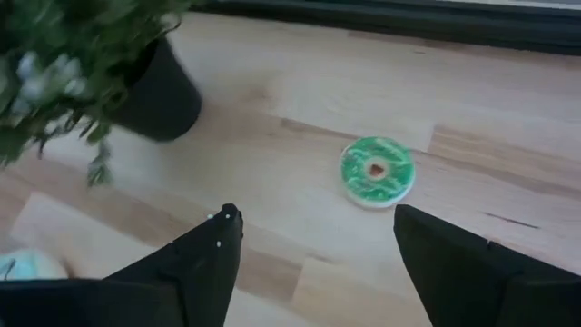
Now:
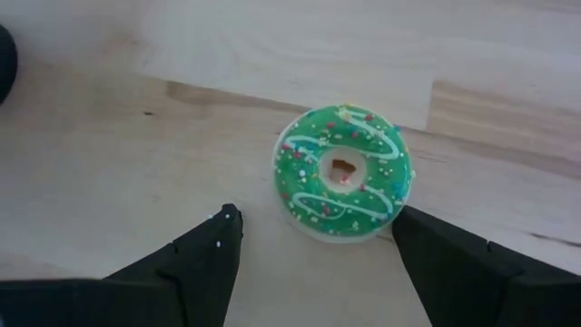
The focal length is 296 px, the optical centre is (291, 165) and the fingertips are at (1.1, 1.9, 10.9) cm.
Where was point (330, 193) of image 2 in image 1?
[369, 179]
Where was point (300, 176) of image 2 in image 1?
[354, 169]
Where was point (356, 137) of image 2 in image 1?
[384, 152]
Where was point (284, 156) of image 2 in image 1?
[347, 158]
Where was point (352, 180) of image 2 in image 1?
[381, 175]
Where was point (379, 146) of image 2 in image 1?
[396, 157]
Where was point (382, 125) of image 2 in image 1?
[399, 147]
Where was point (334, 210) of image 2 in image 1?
[370, 187]
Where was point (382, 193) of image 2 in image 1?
[396, 180]
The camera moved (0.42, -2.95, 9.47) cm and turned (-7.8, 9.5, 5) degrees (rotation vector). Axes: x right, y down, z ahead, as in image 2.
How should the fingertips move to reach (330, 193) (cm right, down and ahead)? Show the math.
Match in image 1: (369, 179)
Lens distortion: small
Without the rotation = (369, 179) rotated by (7.8, -9.5, -5) degrees = (318, 134)
Parallax in y = 134 - 193 = -59 px
Pixels from centre = 134 - 165 = -31 px
Depth = (focal length * move down - pixels from centre * move ahead) / parallax = (296 * (-2.95) - (-31) * 9.47) / (-59) = (-873.2 - (-293.57)) / (-59) = -579.63 / (-59) = 9.8 cm
Right of the camera = (x - centre x) * depth / focal length = (330 - 291) * 9.8 / 296 = 1.3 cm
Down from the camera = (y - centre y) * depth / focal length = (193 - 165) * 9.8 / 296 = 0.9 cm
Offset = (right, down, depth) - fingertips = (1.3, 0.9, 9.8) - (1.1, 1.9, 10.9) = (0.2, -1.0, -1.1) cm
Between the fingers? maybe
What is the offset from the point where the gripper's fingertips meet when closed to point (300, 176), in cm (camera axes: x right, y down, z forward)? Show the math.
Match in image 1: (354, 169)
Lens distortion: small
Without the rotation = (354, 169) rotated by (7.8, -9.5, -5) degrees = (303, 125)
Parallax in y = 125 - 176 = -51 px
Pixels from centre = 125 - 165 = -40 px
Depth = (focal length * move down - pixels from centre * move ahead) / parallax = (296 * (-2.95) - (-40) * 9.47) / (-51) = (-873.2 - (-378.8)) / (-51) = -494.4 / (-51) = 9.7 cm
Right of the camera = (x - centre x) * depth / focal length = (300 - 291) * 9.7 / 296 = 0.3 cm
Down from the camera = (y - centre y) * depth / focal length = (176 - 165) * 9.7 / 296 = 0.4 cm
Offset = (right, down, depth) - fingertips = (0.3, 0.4, 9.7) - (1.1, 1.9, 10.9) = (-0.8, -1.5, -1.2) cm
Between the fingers? no
